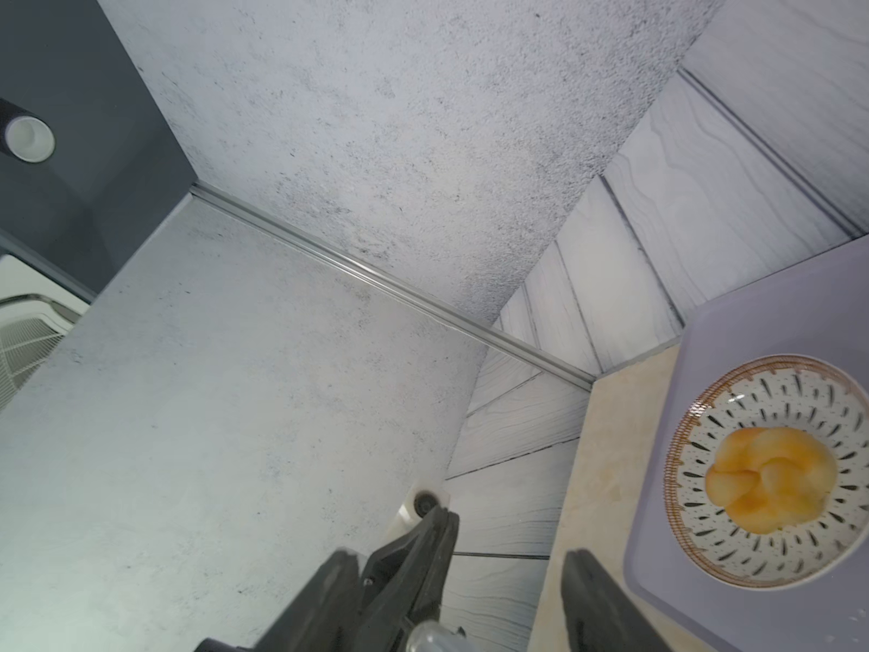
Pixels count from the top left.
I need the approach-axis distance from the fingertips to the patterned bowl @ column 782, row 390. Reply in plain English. Ignoring sideways offset, the patterned bowl is ahead of the fingertips along the gripper's axis by 23.0 cm.
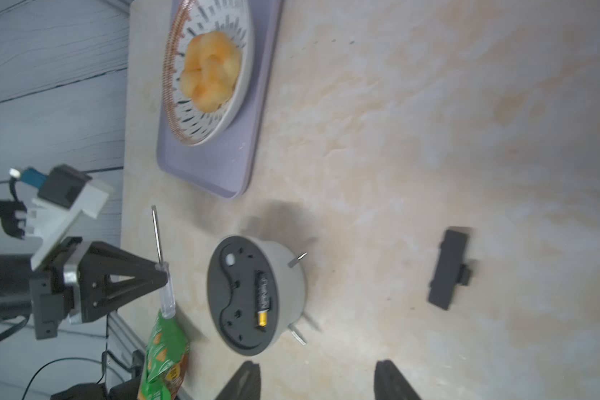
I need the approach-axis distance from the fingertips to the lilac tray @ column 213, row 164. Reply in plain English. Ignoring sideways offset, the lilac tray is ahead of the fingertips along the gripper's axis by 30.0 cm.
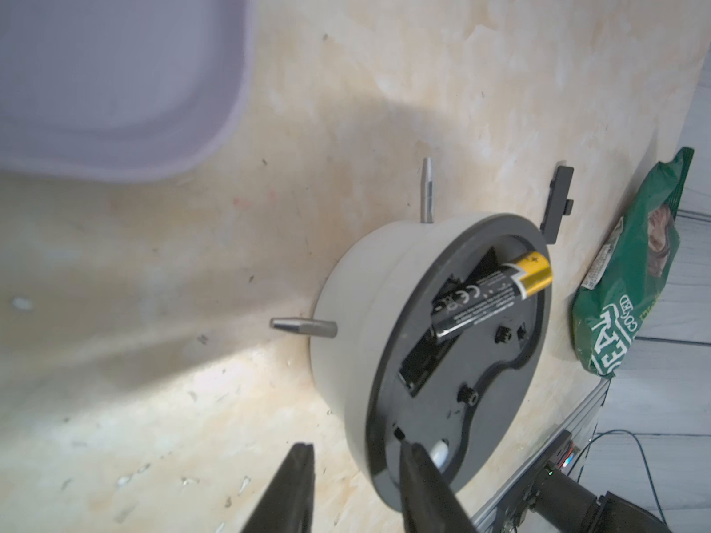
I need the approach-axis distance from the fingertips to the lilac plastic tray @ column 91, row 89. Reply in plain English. Ignoring sideways offset, the lilac plastic tray is ahead of the fingertips along the gripper's axis by 1.8 cm.
